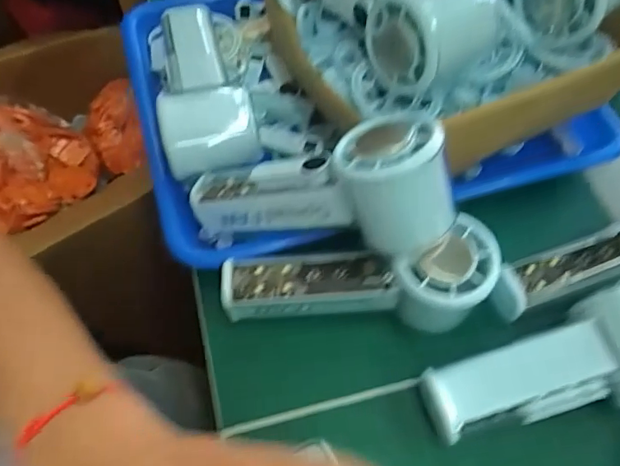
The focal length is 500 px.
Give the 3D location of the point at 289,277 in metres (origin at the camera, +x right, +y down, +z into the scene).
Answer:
(-0.012, 0.025, 0.291)

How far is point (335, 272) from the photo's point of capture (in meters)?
0.291

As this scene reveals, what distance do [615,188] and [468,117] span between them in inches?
5.39

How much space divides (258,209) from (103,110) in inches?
21.59

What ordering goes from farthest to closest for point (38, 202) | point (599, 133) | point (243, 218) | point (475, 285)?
point (38, 202), point (599, 133), point (243, 218), point (475, 285)

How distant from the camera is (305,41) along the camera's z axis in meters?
0.348

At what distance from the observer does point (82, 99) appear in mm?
816

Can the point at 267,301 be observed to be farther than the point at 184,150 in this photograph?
No

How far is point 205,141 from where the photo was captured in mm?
314

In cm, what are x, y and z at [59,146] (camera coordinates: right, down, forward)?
(-33.2, -11.5, 66.8)

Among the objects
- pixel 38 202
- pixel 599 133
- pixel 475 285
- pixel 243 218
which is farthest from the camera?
pixel 38 202

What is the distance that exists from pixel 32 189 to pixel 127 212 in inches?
6.69

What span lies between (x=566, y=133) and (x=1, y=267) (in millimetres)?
375

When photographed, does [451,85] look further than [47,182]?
No

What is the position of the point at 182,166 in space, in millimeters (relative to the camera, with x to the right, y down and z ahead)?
(-82, -43, 327)

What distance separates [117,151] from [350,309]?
55.3 centimetres

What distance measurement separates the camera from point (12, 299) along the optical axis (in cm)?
25.4

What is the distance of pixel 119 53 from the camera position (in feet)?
2.489

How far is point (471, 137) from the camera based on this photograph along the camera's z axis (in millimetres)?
298

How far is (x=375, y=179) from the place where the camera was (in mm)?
240

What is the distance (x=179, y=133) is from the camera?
318 mm

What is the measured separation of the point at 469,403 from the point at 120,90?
71.1 centimetres
